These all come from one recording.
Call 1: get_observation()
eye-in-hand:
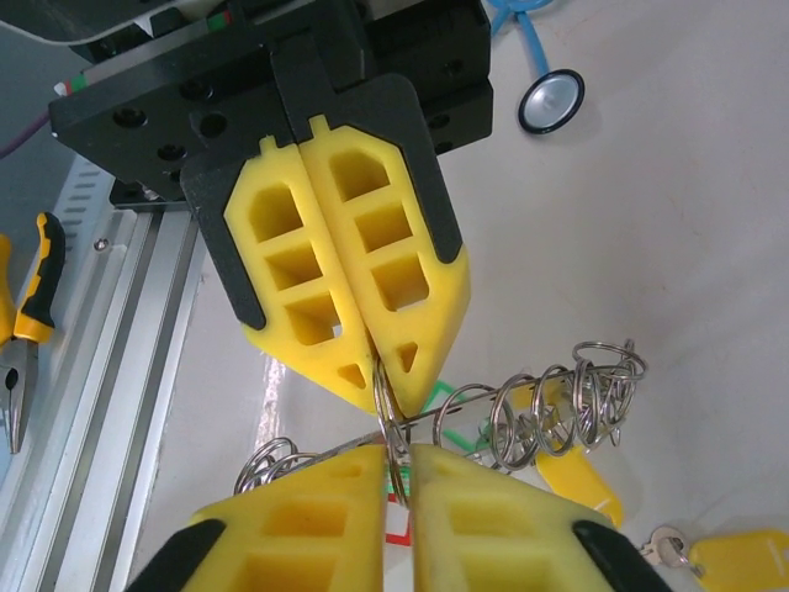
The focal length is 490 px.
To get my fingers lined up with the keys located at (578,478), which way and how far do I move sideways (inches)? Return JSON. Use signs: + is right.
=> {"right_in": 3.4}
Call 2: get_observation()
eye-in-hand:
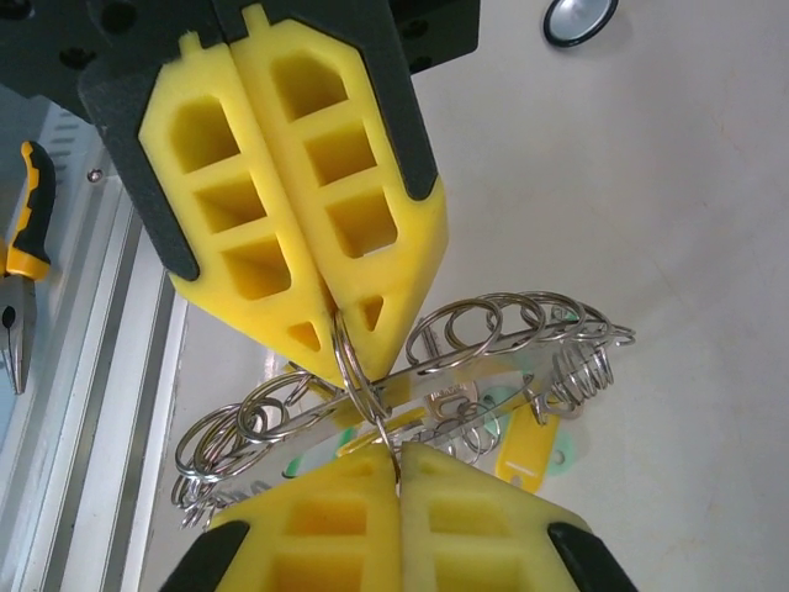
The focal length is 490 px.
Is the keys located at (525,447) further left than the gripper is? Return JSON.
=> {"value": false}
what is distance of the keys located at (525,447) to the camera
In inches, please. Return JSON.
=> {"value_in": 8.1}
